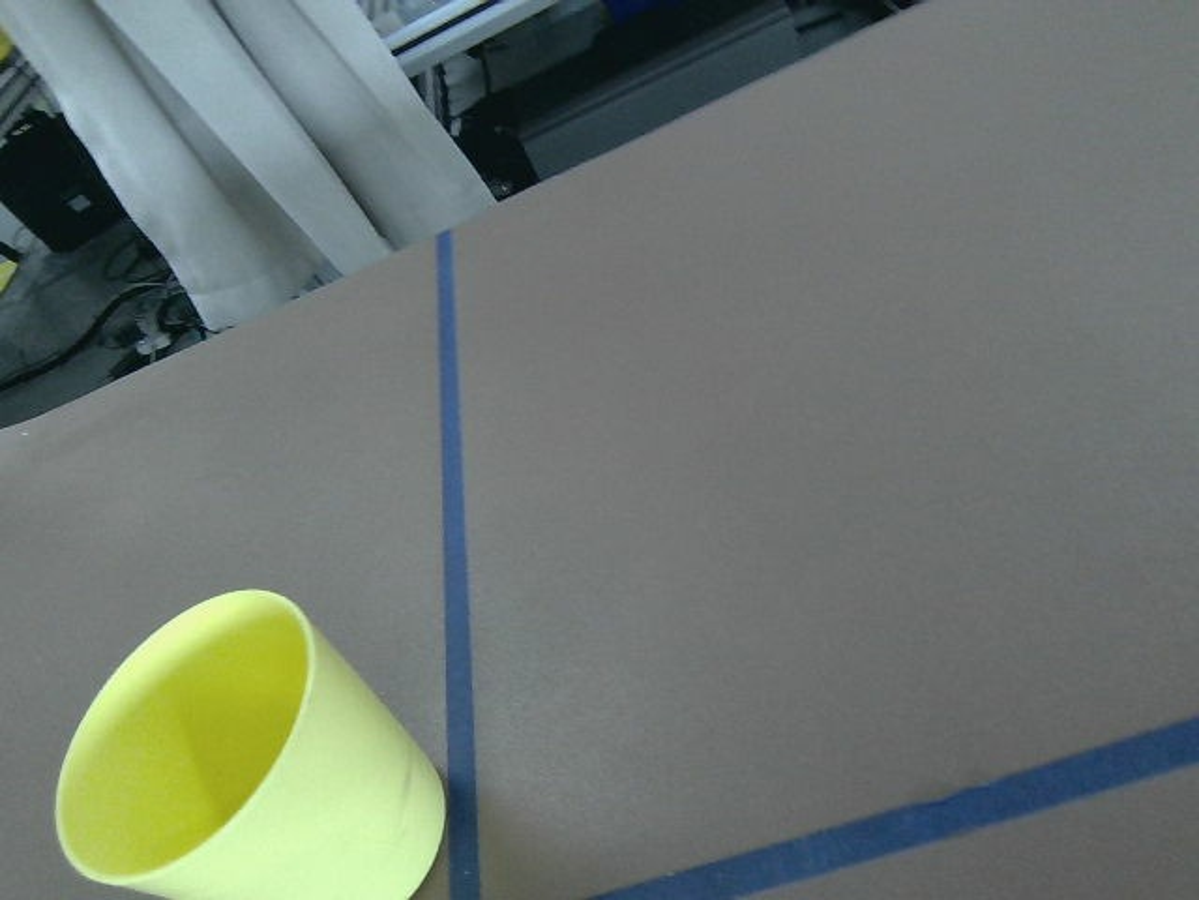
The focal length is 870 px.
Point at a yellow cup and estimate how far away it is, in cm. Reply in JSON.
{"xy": [238, 769], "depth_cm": 26.8}
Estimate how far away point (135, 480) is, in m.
0.448
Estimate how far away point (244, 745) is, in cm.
26.9
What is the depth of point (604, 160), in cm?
44.2
